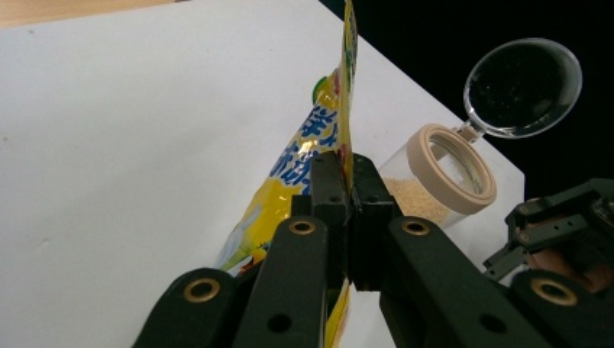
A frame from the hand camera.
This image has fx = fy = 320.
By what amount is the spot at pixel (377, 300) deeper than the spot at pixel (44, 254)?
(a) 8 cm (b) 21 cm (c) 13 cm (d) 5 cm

a

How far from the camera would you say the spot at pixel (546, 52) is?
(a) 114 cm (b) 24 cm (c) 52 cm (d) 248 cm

b

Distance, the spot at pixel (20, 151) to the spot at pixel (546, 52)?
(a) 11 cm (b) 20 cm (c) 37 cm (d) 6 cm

c

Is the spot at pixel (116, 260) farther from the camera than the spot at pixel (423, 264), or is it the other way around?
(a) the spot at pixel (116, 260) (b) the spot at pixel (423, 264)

a

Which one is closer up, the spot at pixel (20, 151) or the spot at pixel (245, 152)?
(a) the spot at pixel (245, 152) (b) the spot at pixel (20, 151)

b

